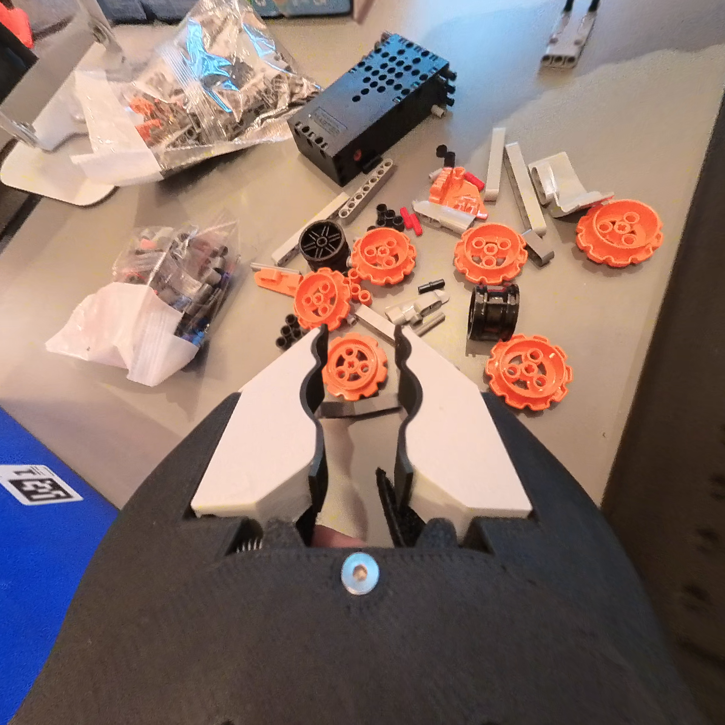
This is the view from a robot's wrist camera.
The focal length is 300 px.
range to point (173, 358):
18 cm.
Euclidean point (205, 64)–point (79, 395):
27 cm.
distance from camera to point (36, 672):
8 cm.
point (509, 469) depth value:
7 cm.
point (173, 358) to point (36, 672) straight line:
13 cm.
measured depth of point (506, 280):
18 cm.
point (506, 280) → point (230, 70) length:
28 cm.
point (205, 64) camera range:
24 cm.
